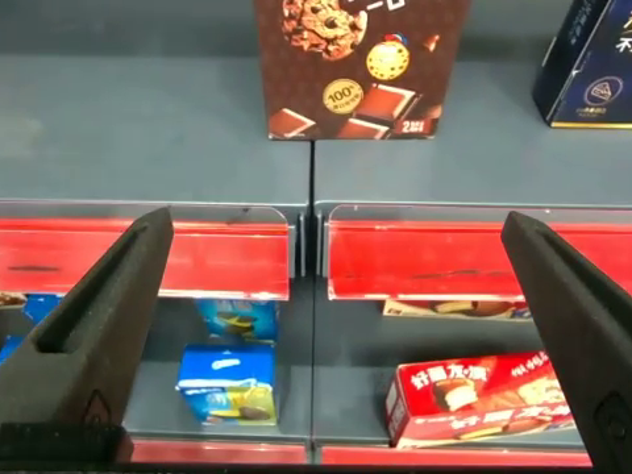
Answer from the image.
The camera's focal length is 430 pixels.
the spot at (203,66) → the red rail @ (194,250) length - 14.2cm
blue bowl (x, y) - not in view
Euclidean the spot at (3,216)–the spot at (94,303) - 16.7cm
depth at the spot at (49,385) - 6.8cm
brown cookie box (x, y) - (360,66)
